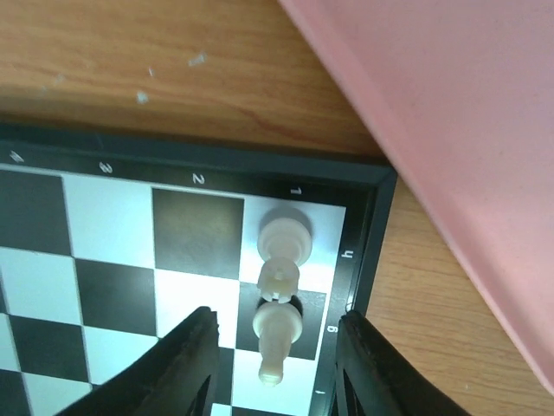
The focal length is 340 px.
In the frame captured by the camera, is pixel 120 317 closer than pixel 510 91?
No

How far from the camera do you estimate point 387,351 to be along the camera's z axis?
0.226ft

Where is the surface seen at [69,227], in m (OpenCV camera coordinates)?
(-0.075, 0.007, 0.121)

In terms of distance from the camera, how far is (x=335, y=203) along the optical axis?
10.8cm

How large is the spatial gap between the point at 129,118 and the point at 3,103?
0.048 meters

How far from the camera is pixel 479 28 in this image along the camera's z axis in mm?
99

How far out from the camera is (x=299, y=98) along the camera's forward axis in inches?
4.43

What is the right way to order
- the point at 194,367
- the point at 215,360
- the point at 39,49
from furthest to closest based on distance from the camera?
the point at 39,49 > the point at 215,360 > the point at 194,367

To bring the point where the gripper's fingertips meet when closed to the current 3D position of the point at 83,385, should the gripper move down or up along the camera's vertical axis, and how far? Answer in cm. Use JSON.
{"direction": "down", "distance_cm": 4.5}

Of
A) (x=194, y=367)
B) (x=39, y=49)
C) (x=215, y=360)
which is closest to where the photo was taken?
(x=194, y=367)

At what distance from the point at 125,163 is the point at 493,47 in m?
0.119

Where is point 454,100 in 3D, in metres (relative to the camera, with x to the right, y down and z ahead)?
(0.056, -0.034, 0.106)

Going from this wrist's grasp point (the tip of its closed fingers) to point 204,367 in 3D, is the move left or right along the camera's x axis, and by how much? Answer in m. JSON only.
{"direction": "left", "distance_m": 0.019}

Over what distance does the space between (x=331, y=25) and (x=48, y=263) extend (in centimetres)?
13.1

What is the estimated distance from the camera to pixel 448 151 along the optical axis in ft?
0.367

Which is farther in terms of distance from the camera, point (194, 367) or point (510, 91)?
point (510, 91)

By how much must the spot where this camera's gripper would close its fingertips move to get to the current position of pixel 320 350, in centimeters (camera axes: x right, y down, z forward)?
(1.5, 2.1, 3.4)

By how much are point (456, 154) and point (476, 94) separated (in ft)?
0.063

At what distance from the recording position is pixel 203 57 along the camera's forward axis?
4.36 inches

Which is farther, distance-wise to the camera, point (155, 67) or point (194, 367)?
point (155, 67)

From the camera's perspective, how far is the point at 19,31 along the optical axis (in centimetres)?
11.4

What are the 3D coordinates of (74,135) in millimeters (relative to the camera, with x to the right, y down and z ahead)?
(-66, -23, 110)

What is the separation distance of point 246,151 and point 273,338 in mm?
60

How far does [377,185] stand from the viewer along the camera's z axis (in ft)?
0.345

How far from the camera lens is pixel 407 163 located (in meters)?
0.106

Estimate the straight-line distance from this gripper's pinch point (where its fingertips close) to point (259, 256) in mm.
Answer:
29
